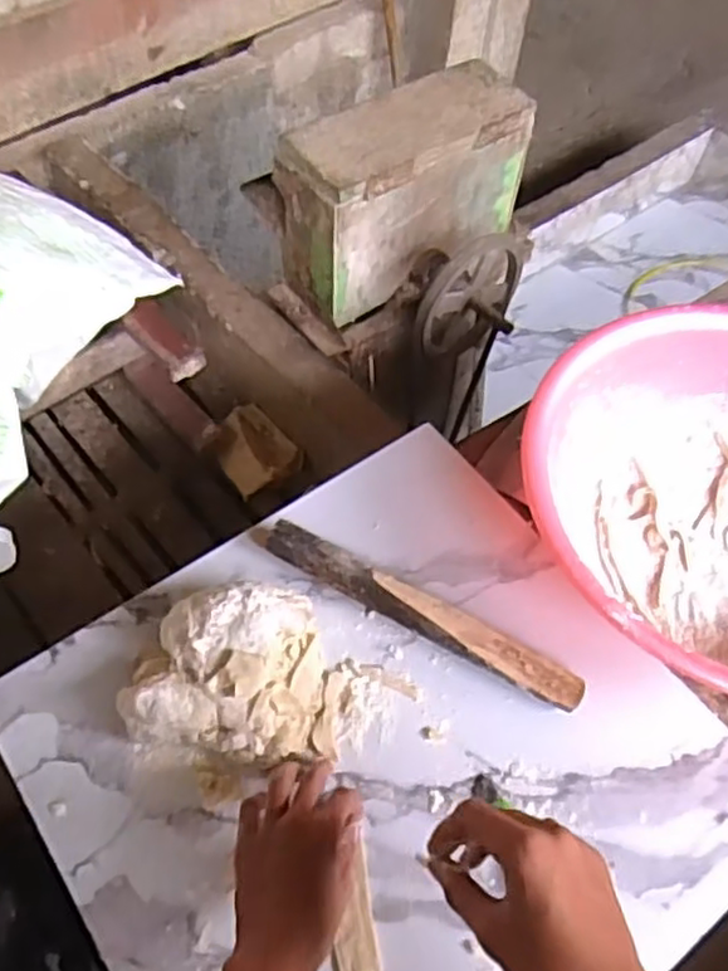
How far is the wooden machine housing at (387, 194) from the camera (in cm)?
114.1
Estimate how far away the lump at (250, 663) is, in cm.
66.7
